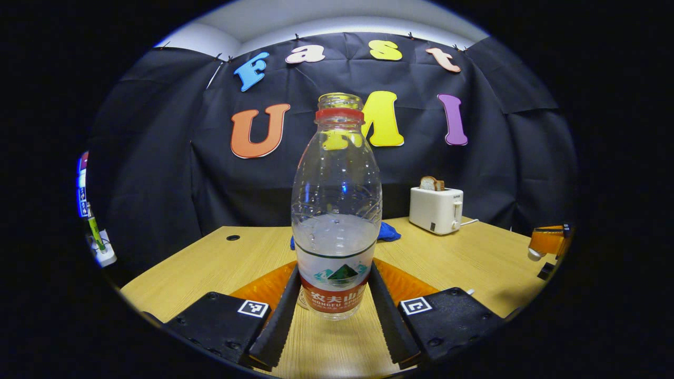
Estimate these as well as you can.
Q1. Depth of the point at column 397, row 121 from the viewer in cm? Answer in JSON.
A1. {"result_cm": 61.8}

Q2. How far does the camera sit from the point at column 426, row 209 in cm? Answer in JSON.
A2. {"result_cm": 49.0}

Q3. Which is closer: the point at column 384, row 299, the point at column 212, row 206? Answer in JSON.
A3. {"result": "point at column 384, row 299"}

Q4. Depth of the point at column 268, row 180 from the viewer in cm? Answer in JSON.
A4. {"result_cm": 64.5}

Q5. Work out how far the point at column 218, row 112 is from the camera's viewpoint. [cm] Answer in JSON.
A5. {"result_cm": 62.7}

Q6. Estimate the distance from the camera to the point at column 215, row 188. [cm] Answer in JSON.
A6. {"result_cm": 65.6}

